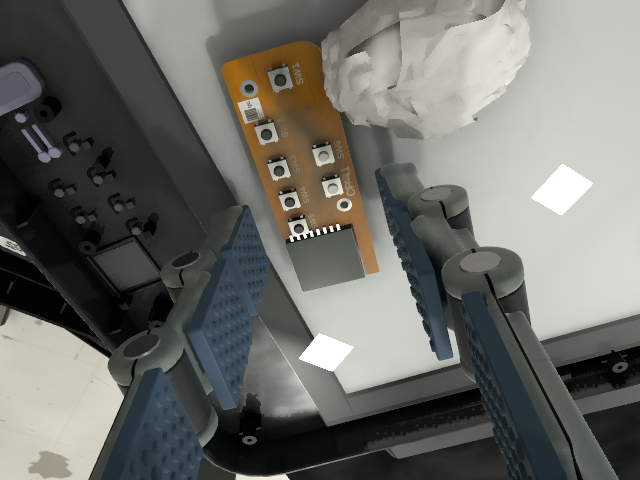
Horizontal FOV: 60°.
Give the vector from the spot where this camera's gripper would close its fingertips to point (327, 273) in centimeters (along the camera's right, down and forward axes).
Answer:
(0.3, 1.1, 3.1)

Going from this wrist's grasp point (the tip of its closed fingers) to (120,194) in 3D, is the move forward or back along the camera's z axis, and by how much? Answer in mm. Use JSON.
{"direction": "forward", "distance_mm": 22}

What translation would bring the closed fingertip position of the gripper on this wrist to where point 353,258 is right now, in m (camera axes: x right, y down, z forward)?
(0.012, 0.005, 0.027)

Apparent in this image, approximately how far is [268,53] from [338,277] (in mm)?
84

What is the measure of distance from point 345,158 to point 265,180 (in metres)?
0.027

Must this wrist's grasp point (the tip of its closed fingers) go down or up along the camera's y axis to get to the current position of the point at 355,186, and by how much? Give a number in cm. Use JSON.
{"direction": "up", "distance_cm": 1.9}

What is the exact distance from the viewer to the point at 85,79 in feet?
0.556

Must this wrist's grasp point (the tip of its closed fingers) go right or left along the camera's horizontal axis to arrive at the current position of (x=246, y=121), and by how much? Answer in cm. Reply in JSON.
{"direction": "left", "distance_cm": 2.3}

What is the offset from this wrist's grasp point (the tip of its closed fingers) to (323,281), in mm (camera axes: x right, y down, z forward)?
(1, 14, 33)

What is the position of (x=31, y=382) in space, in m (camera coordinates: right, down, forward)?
(-0.590, 0.292, 1.125)

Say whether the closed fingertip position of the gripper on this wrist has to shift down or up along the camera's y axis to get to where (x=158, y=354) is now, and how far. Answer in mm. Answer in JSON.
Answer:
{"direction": "down", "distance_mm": 22}

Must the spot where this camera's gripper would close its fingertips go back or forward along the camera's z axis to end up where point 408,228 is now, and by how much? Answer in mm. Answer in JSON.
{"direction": "back", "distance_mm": 35}

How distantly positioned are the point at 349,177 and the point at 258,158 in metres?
0.030

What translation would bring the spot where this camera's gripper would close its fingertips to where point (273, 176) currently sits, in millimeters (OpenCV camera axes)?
(-15, -22, 7)

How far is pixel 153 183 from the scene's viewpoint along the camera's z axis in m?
0.191

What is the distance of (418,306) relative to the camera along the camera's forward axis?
0.136 m

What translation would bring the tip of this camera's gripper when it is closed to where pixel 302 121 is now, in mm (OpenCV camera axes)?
(-6, -38, -2)

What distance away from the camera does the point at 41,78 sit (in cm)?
16.8

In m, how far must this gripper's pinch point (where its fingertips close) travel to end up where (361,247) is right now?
0.031

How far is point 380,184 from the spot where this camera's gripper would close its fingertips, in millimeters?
27
